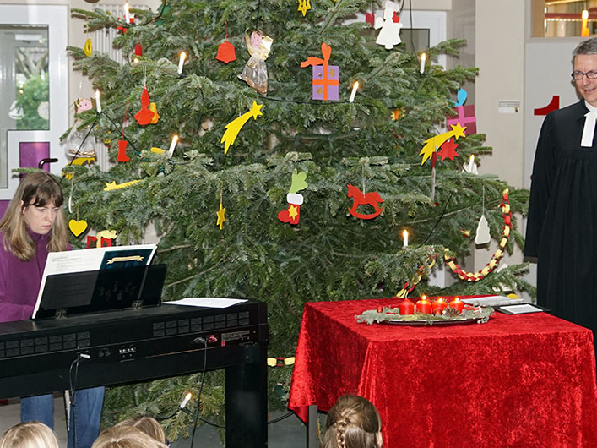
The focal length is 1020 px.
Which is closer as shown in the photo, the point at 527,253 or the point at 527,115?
the point at 527,253

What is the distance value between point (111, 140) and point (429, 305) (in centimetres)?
215

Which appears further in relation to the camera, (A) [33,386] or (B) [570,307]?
(B) [570,307]

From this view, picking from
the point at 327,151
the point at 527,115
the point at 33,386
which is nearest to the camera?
the point at 33,386

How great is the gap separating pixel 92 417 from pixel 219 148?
5.11ft

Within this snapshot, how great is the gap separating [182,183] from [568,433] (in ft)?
6.96

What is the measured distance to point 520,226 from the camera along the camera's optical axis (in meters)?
8.39

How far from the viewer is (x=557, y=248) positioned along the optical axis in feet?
16.4

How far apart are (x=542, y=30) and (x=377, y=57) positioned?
11.5ft

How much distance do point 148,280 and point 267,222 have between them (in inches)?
49.8

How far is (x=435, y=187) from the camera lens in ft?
17.8

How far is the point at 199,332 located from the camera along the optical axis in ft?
14.5

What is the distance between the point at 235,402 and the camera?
471 cm

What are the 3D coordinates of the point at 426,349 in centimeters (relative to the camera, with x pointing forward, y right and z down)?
(398, 50, 49)

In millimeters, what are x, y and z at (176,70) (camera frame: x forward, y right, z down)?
(5071, -606, -759)

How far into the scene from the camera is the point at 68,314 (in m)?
4.21

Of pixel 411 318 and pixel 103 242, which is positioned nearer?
pixel 411 318

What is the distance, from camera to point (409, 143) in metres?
5.62

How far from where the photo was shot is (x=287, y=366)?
5600mm

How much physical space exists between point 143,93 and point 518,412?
237 cm

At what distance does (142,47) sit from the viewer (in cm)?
566

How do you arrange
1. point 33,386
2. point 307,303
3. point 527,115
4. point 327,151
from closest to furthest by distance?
1. point 33,386
2. point 307,303
3. point 327,151
4. point 527,115

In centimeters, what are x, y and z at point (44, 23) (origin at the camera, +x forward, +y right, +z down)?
(867, -215, -169)
